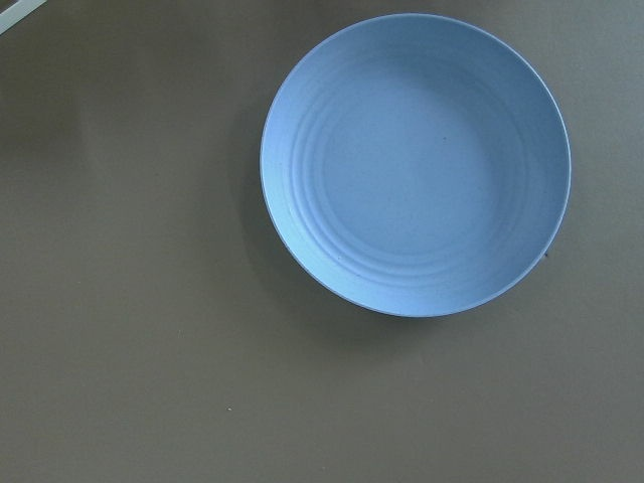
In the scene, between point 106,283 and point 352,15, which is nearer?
point 106,283

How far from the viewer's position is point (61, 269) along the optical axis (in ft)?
1.162

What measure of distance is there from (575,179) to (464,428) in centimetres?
21.1

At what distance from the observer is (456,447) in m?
0.344

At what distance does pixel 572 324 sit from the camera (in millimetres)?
355

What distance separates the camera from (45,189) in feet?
1.183

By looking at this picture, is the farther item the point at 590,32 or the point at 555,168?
the point at 590,32

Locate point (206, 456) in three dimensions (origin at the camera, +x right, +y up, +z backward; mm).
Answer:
(-84, -155, -341)

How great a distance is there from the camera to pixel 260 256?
358 millimetres

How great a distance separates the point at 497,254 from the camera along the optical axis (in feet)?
1.156

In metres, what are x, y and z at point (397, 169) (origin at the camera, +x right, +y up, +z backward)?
(0.059, 0.058, -0.365)

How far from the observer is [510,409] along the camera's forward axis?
347mm

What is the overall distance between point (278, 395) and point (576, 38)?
1.215ft

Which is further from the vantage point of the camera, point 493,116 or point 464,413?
point 493,116

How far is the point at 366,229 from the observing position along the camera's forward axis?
35.9 centimetres

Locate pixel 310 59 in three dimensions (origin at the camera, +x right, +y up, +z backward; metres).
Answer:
(-0.009, 0.137, -0.348)

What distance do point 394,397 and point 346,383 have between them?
1.47 inches

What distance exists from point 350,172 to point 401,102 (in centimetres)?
7.1

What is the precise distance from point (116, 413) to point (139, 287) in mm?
93

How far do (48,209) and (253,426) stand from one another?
226mm

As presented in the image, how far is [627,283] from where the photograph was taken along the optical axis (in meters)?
0.359
